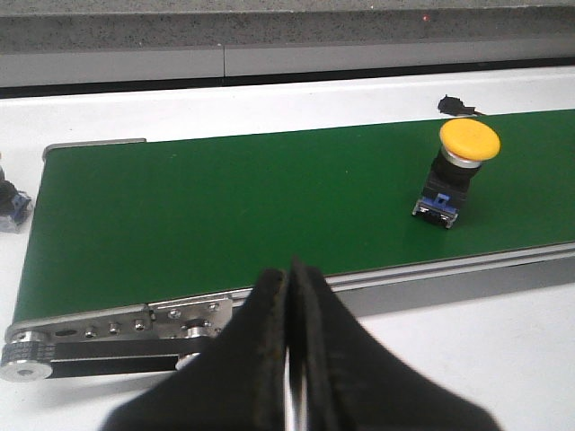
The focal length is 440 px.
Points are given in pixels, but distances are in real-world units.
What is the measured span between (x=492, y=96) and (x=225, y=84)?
0.344 meters

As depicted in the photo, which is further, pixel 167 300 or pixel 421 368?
pixel 421 368

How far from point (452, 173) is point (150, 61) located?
365 mm

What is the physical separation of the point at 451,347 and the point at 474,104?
1.102ft

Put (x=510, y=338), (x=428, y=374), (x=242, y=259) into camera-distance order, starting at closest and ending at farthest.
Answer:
(x=242, y=259) → (x=428, y=374) → (x=510, y=338)

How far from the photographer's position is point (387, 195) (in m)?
0.349

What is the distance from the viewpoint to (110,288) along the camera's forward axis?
278mm

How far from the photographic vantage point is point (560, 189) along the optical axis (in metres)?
0.366

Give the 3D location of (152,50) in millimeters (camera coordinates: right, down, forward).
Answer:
(-150, -160, 490)

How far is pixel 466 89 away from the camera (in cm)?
57.9

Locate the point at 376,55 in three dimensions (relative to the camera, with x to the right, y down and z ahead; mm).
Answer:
(113, -179, 563)

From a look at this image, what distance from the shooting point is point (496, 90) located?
583mm

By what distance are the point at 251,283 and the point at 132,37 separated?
1.052 feet

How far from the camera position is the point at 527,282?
0.378 meters

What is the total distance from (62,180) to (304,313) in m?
0.297

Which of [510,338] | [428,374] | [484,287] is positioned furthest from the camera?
[484,287]

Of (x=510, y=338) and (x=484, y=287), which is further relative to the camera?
(x=484, y=287)

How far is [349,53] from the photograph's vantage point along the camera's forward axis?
0.551 m

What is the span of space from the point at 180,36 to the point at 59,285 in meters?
0.308

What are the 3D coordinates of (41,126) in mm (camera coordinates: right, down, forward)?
(-260, -73, 468)

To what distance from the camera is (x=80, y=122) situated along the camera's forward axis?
477mm

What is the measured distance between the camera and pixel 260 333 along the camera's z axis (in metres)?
0.082
